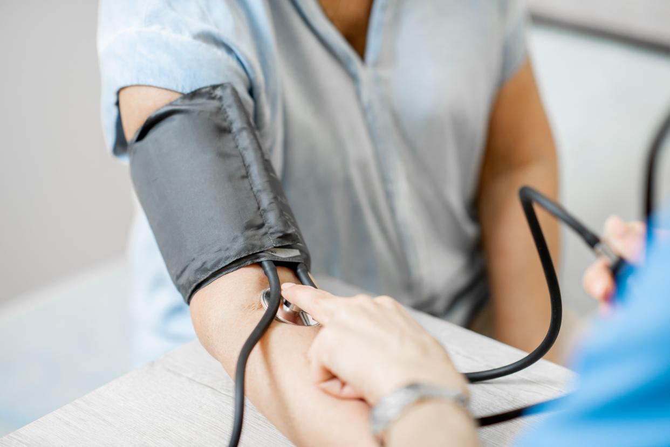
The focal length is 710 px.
Q: how far away is the black blood pressure cuff located at [210, 190] from the stethoscope chest piece located at [288, 311]
I need it in m. No need to be exact. Reply in plain English.
A: Roughly 0.11 metres in a straight line.
Q: how far away is the point at [334, 5] from the wristwatch located at [407, 400]
I need it in m. No need to be exact. Reply in plain English.
A: Roughly 0.46 metres in a straight line.
Q: how far away is the point at [240, 64] from the point at [171, 14]
I need it in m. No need to be exact. Reply in plain English.
A: Roughly 0.07 metres in a straight line.
Q: how about the stethoscope chest piece, is it farther than 1 metre from the camera
Write 1 for yes and 0 for no.
A: 0
Q: What's the camera's distance to the wristwatch? I need it in m. No need to be exact. Reply in plain English.
A: 0.41 metres or so.
Q: What is the distance between the camera and the black blood pressure cuff located at [210, 190]? I need it in m. No need to be exact. Reply in plain English.
A: I'd say 0.54 metres.
Q: What's the depth of the point at [171, 14] in this frame? I need it in m. No need to be exact. Reply in plain English.
A: 0.59 metres or so.
Q: Depth comparison between the point at [334, 5] and the point at [240, 64]: which is farther? Reply in plain English.
A: That would be the point at [334, 5].
